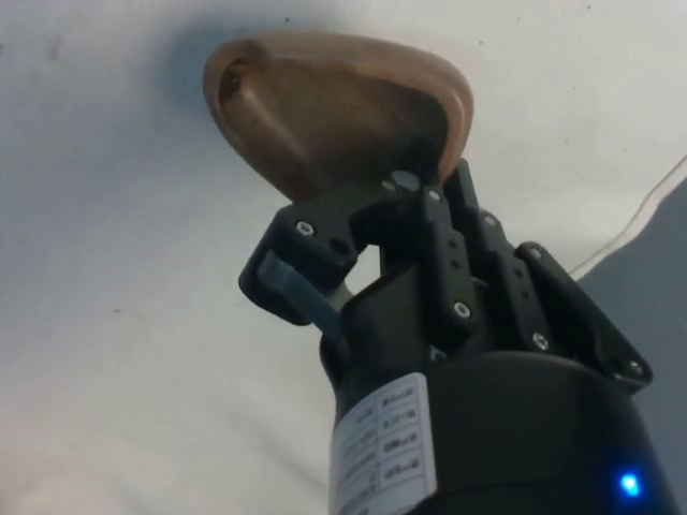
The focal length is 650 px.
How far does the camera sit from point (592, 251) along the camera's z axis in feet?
1.667

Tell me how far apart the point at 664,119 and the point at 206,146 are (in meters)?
0.289

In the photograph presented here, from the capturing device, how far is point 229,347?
427mm

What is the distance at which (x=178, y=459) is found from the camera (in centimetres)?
52.1

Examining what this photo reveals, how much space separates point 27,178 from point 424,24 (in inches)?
7.22

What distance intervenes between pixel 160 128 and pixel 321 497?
0.528 m

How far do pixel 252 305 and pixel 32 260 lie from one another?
0.130m

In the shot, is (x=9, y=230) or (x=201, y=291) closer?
(x=9, y=230)

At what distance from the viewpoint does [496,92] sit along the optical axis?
33.9 cm

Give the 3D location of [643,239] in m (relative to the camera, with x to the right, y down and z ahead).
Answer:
(0.231, -0.023, 0.509)

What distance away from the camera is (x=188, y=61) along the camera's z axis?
26.3cm

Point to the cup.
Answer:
(338,113)

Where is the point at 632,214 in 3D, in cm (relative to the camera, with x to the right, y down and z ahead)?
(21.4, -4.1, 48.9)

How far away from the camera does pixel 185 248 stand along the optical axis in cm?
34.3

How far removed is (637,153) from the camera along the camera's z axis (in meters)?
0.430

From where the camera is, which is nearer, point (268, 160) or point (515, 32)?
point (268, 160)

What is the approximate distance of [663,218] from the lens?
1.625ft
